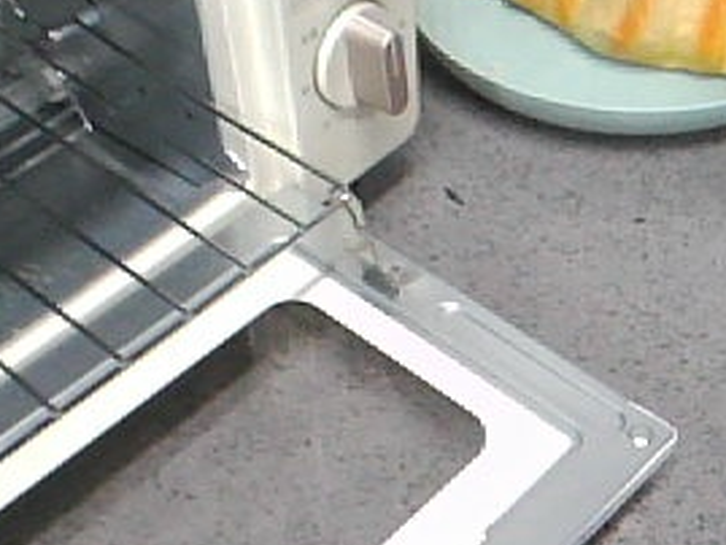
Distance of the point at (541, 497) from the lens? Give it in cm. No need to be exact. About 36 cm.
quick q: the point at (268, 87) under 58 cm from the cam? Yes
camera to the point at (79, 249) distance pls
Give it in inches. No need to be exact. Its depth is about 17 in.
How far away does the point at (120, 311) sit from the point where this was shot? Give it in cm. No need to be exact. About 42 cm from the camera.
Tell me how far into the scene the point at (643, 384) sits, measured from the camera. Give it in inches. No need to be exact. Roughly 17 in.
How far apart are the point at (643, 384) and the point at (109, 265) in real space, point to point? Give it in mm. Straight line: 179 mm.
